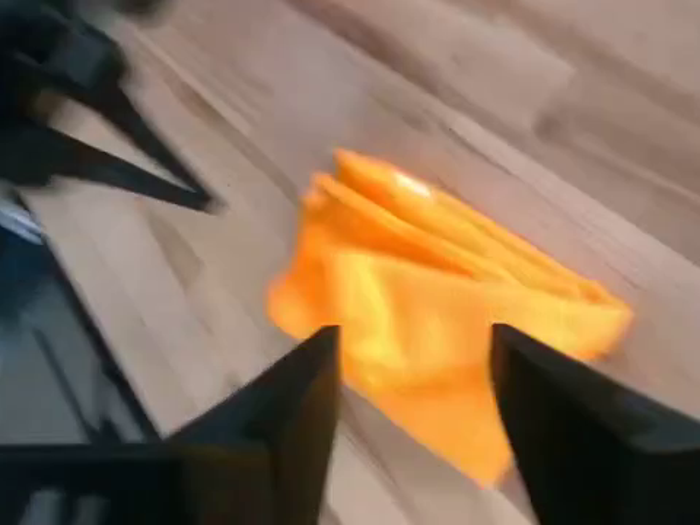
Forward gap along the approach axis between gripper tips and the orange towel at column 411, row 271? ~10 cm.
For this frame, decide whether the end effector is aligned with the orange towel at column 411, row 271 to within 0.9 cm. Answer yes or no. No.
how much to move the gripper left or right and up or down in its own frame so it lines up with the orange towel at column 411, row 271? Right by 1 cm, down by 2 cm.
